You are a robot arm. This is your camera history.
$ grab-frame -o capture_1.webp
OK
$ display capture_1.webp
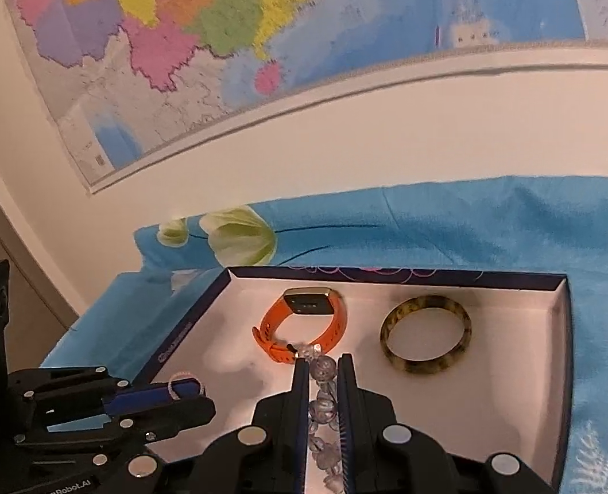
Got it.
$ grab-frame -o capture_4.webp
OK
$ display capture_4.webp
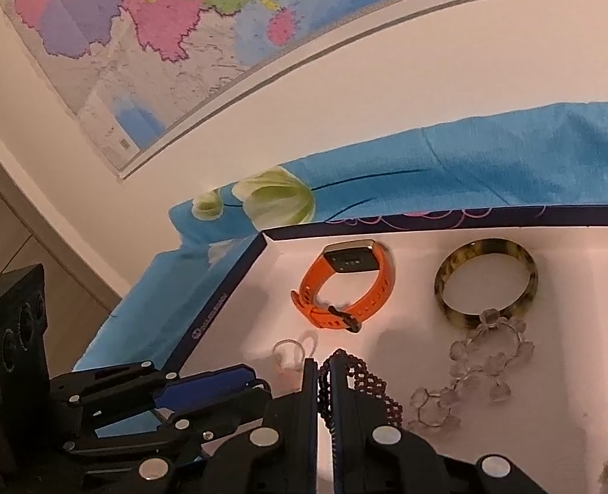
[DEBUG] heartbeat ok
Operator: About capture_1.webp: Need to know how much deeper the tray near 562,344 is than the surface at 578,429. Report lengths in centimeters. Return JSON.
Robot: {"result_cm": 3.2}
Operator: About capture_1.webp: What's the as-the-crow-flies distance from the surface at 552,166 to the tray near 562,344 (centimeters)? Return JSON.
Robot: {"result_cm": 15.6}
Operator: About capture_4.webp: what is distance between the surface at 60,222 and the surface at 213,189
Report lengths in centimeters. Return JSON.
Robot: {"result_cm": 102.0}
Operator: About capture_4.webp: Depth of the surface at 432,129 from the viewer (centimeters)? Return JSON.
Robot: {"result_cm": 26.7}
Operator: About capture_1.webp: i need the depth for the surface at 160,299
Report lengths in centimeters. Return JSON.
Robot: {"result_cm": 41.6}
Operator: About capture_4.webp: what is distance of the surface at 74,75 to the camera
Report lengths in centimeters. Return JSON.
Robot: {"result_cm": 45.6}
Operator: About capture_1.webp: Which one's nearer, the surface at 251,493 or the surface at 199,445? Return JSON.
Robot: {"result": "surface at 251,493"}
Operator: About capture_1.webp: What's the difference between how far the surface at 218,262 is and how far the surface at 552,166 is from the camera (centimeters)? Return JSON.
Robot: {"result_cm": 24.4}
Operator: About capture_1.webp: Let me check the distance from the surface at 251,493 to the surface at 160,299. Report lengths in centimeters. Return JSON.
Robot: {"result_cm": 39.4}
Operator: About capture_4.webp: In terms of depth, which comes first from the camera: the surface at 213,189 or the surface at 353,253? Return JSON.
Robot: {"result": "surface at 353,253"}
